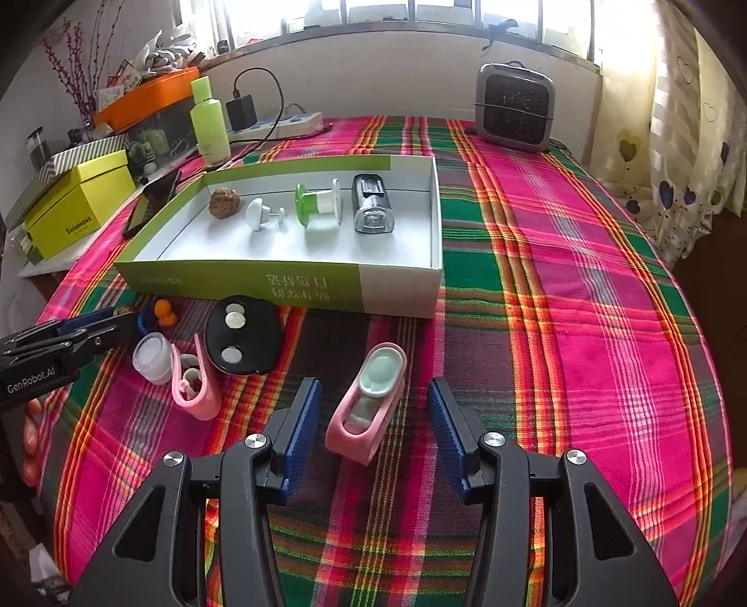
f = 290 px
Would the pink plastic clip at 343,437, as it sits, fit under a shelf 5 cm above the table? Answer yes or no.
yes

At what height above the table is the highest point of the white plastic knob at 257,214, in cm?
Its top is 2.5 cm up.

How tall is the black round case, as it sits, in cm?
I'd say 2.3 cm.

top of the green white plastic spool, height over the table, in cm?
Its top is 3.1 cm up.

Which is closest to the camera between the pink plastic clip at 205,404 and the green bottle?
Going with the pink plastic clip.

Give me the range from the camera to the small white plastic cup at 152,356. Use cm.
12.6 cm, roughly.

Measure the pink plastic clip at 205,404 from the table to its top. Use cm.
Its top is 1.8 cm up.

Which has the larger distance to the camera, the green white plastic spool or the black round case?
The green white plastic spool sits farther back.

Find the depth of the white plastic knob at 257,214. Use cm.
It's about 20.2 cm away.

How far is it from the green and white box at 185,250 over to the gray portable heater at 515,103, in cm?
It comes to 44.4 cm.

